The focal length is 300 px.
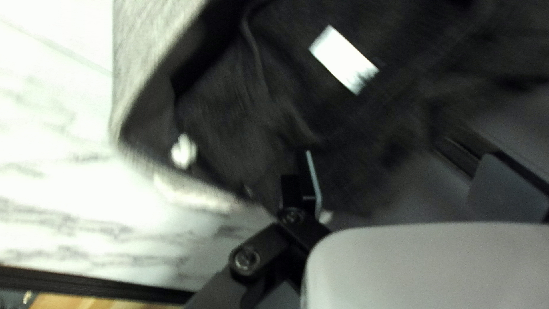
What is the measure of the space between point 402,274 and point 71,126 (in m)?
0.293

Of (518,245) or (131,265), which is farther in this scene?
(131,265)

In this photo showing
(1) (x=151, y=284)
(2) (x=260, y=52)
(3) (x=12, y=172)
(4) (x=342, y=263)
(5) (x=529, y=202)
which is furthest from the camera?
(1) (x=151, y=284)

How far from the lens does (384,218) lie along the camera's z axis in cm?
43.8

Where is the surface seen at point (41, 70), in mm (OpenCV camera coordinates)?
(-175, -67, 235)

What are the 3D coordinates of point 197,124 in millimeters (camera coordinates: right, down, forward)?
(-52, -24, 226)

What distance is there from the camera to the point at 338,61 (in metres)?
0.199

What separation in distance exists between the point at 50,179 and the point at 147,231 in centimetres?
12.7

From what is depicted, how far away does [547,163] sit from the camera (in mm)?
332

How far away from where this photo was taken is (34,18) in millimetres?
212

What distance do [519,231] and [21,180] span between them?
36.7 cm

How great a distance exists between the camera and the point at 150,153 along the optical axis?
0.620 ft

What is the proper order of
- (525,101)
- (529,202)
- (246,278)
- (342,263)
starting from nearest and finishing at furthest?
(342,263), (246,278), (529,202), (525,101)

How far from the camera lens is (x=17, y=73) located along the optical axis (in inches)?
9.11

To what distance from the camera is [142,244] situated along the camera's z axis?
1.294 ft

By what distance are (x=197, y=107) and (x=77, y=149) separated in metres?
0.143

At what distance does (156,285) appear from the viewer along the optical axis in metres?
0.460

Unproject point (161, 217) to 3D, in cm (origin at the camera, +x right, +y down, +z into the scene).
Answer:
(-12.9, 7.6, 37.4)

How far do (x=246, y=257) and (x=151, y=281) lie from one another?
42.0 cm

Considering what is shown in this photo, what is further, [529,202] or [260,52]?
[260,52]

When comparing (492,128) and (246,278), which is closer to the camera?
(246,278)

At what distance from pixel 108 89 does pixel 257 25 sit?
0.141m

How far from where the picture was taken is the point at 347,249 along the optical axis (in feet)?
0.244
